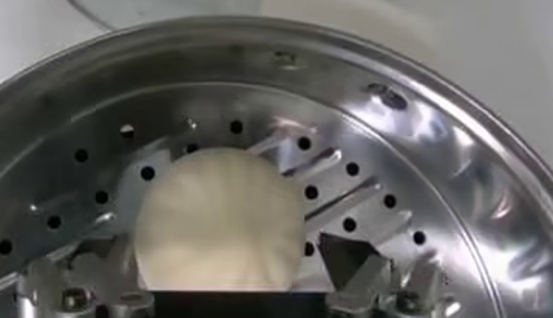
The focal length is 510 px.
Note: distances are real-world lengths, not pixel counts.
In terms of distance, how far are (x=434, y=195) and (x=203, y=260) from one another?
0.116 metres

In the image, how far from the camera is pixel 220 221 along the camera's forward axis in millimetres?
205

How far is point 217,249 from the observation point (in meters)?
0.202

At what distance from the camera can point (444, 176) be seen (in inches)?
9.44

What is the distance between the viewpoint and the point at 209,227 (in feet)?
0.668

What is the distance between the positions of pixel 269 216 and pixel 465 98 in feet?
0.290

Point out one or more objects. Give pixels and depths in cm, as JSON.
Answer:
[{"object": "cream baozi", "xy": [218, 224], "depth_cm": 20.4}, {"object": "steamer", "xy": [504, 241], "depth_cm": 23.3}]

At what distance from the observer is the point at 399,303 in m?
0.164

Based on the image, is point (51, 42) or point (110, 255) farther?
point (51, 42)

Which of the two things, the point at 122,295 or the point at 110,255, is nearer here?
the point at 122,295

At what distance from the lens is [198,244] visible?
0.204 m

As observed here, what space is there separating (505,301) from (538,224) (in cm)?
5.3

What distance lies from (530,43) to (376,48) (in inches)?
13.53

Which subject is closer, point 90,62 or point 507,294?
point 90,62

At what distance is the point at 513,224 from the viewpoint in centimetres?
22.2

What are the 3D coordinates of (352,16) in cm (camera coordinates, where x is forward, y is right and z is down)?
(22.0, 3.2, -6.1)

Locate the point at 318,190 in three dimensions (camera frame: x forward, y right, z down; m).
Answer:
(0.258, 0.020, 0.015)

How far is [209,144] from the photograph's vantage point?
0.821ft
